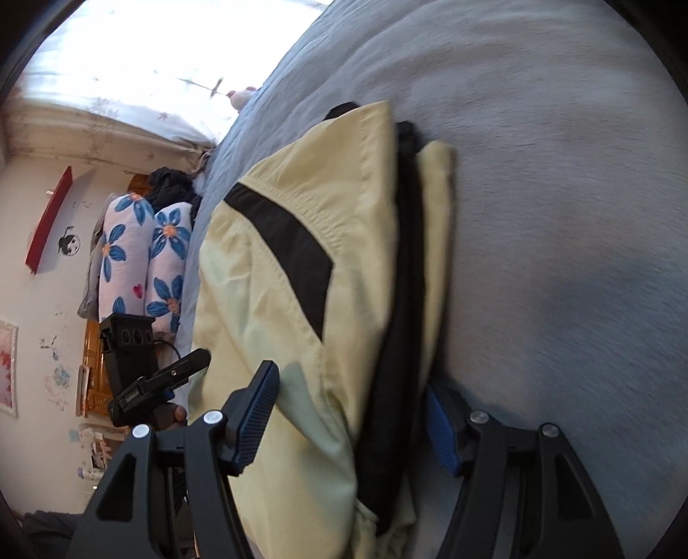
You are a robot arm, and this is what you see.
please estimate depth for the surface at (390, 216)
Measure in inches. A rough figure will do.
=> Estimated at 4 in.
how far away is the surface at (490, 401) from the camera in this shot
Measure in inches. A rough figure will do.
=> The depth is 3 in.
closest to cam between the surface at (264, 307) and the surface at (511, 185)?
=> That's the surface at (511, 185).
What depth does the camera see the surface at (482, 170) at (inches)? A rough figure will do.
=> Maybe 4 in.
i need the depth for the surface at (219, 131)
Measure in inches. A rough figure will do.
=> Its depth is about 45 in.
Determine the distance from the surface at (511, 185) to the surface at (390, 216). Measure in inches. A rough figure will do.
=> About 2 in, straight-line.
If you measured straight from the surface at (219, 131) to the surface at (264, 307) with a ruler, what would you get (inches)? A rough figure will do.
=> Close to 59 in.
